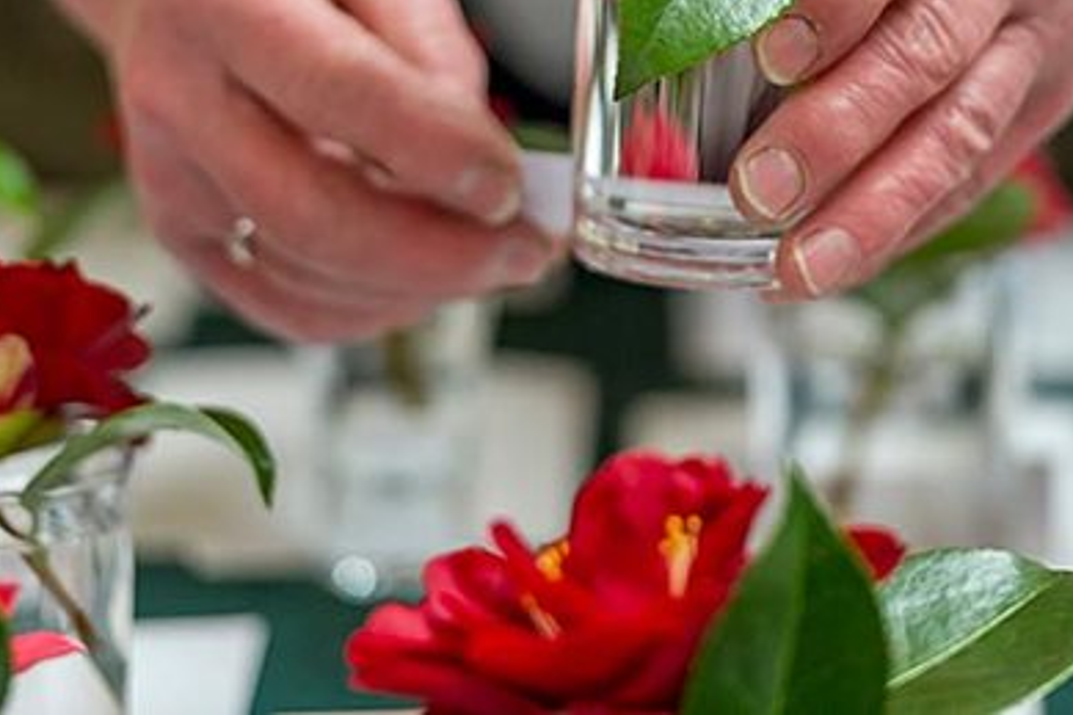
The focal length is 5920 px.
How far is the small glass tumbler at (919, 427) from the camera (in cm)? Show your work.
Edge pixels: (747, 393), (1020, 391)
Actual size ≈ 6.7 cm
Size in the image = sqrt((1020 - 747)^2 + (393 - 391)^2) = 273 px
Distance from the camera = focal length * actual size / size in the image = 5920 * 6.7 / 273 = 145.3 cm
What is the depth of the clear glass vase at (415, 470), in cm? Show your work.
Edge pixels: (436, 311), (407, 597)
Actual size ≈ 7.1 cm
Size in the image = sqrt((436 - 407)^2 + (597 - 311)^2) = 287 px
Distance from the camera = focal length * actual size / size in the image = 5920 * 7.1 / 287 = 146.5 cm
